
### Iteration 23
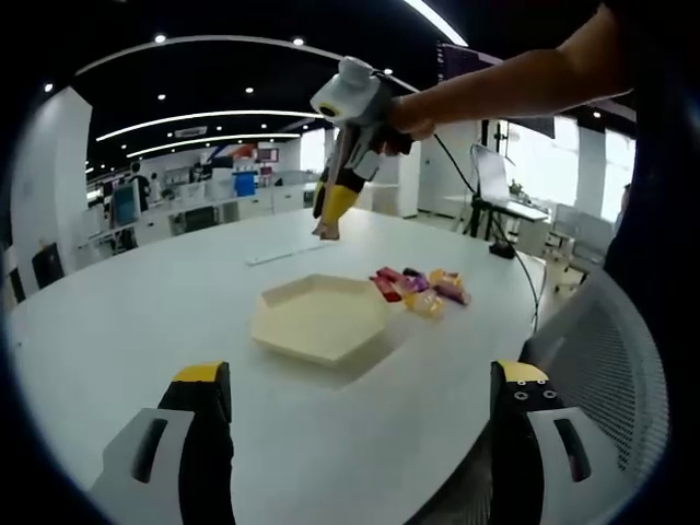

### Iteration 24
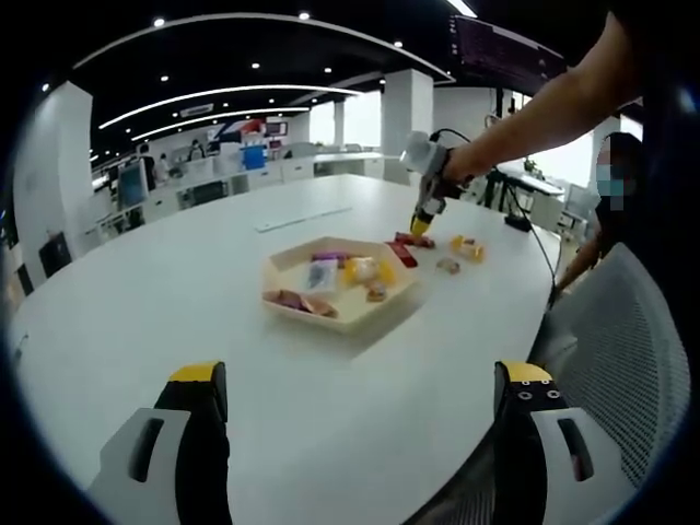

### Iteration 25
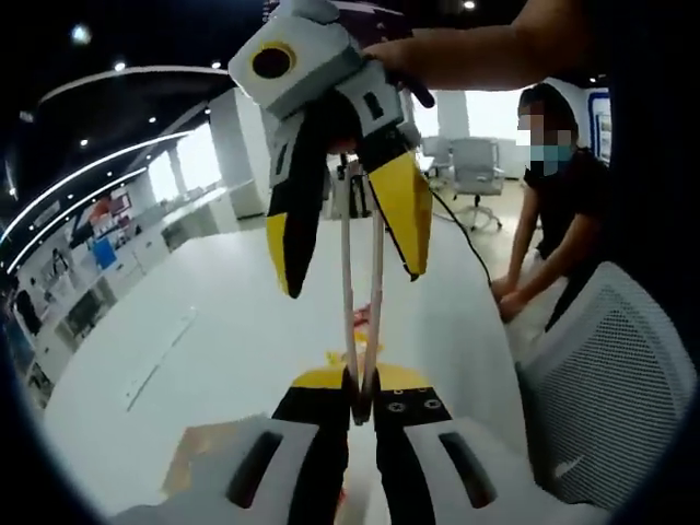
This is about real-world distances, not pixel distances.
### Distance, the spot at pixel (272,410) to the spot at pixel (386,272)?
Around 31.8 centimeters.

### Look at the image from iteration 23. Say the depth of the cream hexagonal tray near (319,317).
Roughly 35.4 centimeters from the viewpoint.

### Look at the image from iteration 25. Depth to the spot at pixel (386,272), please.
Depth: 45.0 centimeters.

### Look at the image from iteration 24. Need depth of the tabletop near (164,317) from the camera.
It's about 25.6 centimeters away.

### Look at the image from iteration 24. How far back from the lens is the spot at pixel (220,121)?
Somewhere near 482.4 centimeters.

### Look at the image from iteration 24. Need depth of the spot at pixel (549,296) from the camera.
Roughly 30.3 centimeters.

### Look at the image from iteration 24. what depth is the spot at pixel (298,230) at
Its depth is about 54.4 centimeters.

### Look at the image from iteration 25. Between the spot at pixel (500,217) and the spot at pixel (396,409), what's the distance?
I get 298.0 centimeters.

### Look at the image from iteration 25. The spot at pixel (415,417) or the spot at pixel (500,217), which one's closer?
The spot at pixel (415,417) is closest.

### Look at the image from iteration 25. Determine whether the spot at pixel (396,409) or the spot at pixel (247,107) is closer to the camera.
Going with the spot at pixel (396,409).

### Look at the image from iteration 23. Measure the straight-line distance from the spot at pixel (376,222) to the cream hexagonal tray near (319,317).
70.3 centimeters

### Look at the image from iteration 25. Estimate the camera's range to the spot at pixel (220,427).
That's 17.5 centimeters.

